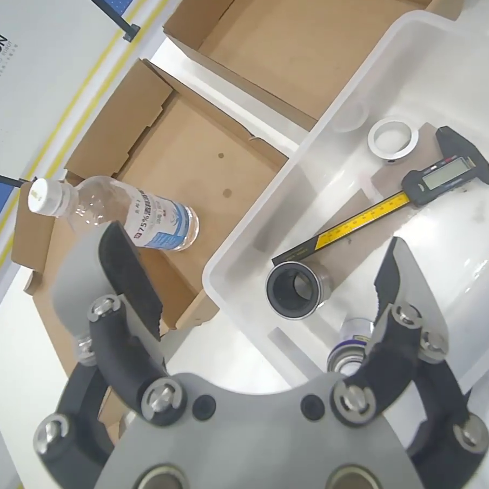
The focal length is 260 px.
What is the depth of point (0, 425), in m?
0.48
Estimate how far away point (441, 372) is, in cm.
7.6
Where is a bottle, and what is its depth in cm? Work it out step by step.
Location: (153, 222)
Edges: (30, 190), (198, 228)
Apparent size = √((198 - 30)² + (228 - 190)²) = 172 px
Physical size ≈ 18.3 cm
Depth = focal length × physical size / apparent size = 260 × 18.3 / 172 = 27.7 cm
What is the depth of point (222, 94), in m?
0.39
